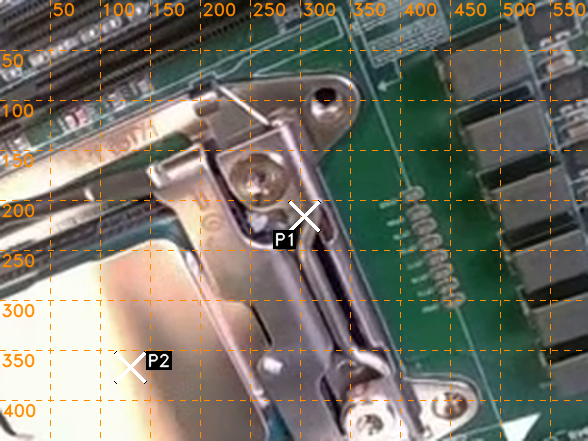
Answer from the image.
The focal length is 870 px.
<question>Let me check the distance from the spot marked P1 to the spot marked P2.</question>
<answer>3.8 cm</answer>
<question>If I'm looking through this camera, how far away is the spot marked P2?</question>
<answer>14.1 cm</answer>
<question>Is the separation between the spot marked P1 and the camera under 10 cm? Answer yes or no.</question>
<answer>no</answer>
